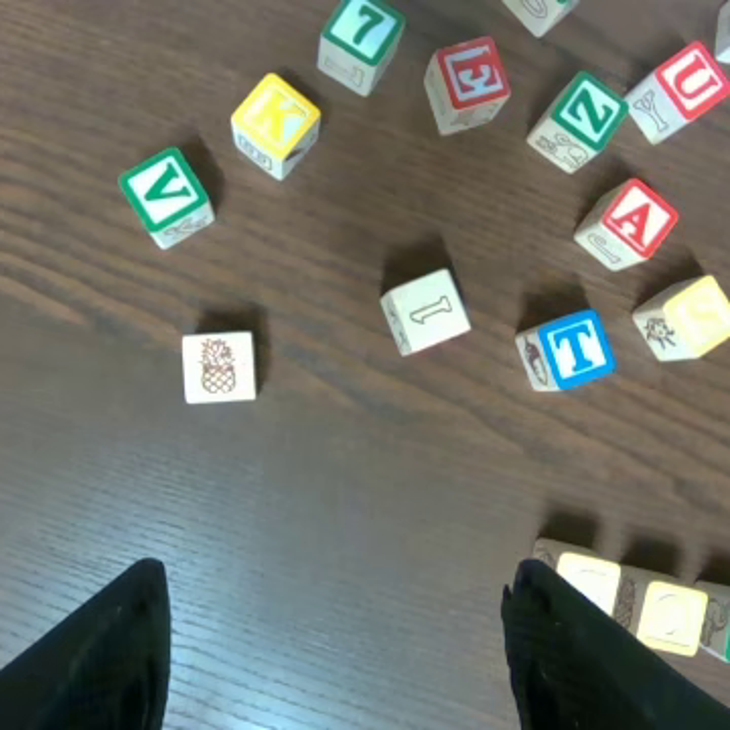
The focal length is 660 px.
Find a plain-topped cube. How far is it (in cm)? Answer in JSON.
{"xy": [424, 313], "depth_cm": 29.7}
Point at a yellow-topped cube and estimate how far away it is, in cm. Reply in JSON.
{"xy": [276, 118], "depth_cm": 29.6}
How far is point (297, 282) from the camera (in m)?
0.324
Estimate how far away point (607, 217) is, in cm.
30.7
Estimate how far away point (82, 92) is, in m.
0.320
